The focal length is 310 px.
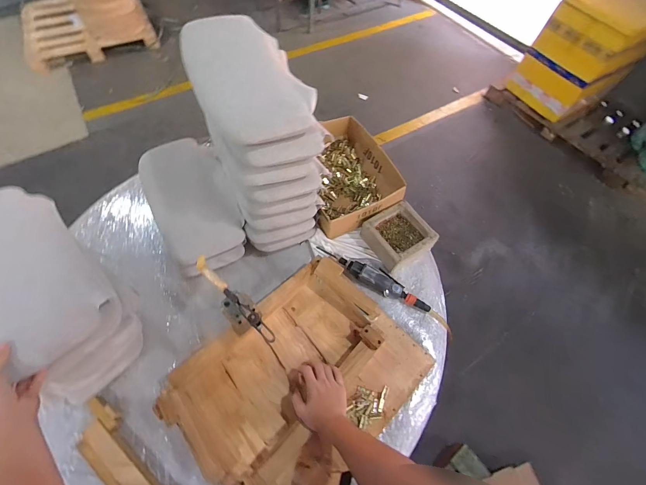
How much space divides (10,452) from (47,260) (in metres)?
0.40

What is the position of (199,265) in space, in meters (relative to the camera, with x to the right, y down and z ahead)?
(-0.279, 0.053, 0.690)

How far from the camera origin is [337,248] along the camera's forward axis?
3.098 feet

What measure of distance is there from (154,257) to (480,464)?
4.492 feet

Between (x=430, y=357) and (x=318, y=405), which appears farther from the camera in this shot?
(x=430, y=357)

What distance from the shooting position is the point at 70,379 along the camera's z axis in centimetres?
61.1

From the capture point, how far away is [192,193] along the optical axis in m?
0.90

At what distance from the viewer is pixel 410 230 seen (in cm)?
96.7

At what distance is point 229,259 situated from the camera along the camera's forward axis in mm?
882

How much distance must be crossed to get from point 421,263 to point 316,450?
58.1 centimetres

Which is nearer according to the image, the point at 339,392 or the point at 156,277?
the point at 339,392

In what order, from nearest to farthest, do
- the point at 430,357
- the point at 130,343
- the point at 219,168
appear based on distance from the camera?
the point at 130,343, the point at 430,357, the point at 219,168

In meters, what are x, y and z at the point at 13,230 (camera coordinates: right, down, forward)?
(-0.681, -0.026, 0.671)

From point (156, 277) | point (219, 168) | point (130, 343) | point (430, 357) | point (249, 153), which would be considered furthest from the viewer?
point (219, 168)

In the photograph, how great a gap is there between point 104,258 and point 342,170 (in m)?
0.82

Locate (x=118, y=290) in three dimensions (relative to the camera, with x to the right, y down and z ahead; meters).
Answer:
(-0.480, 0.113, 0.717)

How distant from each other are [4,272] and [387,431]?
2.975 ft

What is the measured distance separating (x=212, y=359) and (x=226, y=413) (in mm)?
130

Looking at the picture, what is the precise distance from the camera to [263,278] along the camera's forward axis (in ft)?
2.97

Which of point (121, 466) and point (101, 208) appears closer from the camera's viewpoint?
point (121, 466)

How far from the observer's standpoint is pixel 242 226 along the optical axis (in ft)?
2.83

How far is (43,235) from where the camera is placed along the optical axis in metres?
0.69

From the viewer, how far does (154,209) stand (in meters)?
0.88
